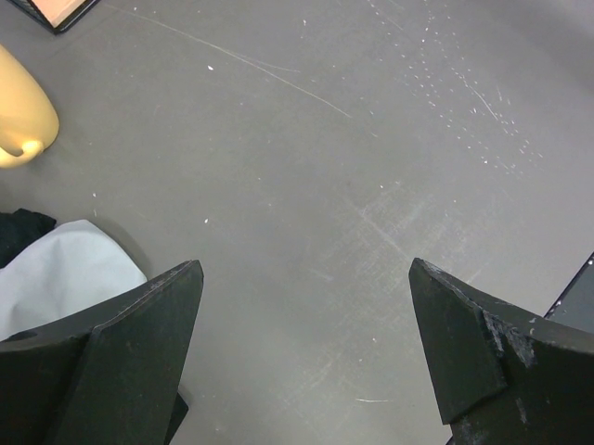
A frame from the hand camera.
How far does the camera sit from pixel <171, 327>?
The camera is 4.6 inches from pixel <171, 327>.

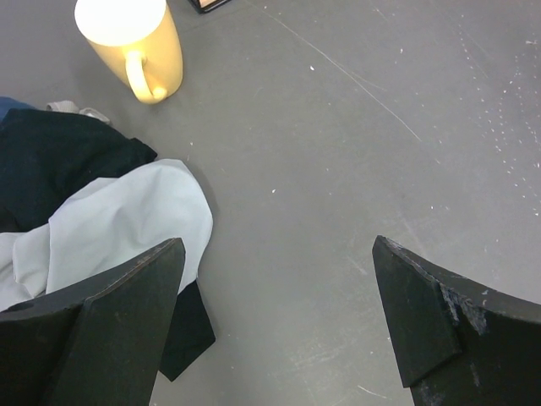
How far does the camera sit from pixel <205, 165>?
The camera is 14.2 inches from pixel <205, 165>.

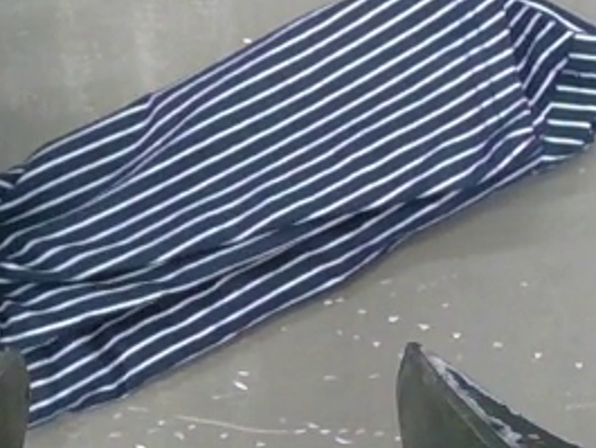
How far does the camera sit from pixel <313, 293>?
The camera is 12.5 inches from pixel <313, 293>.

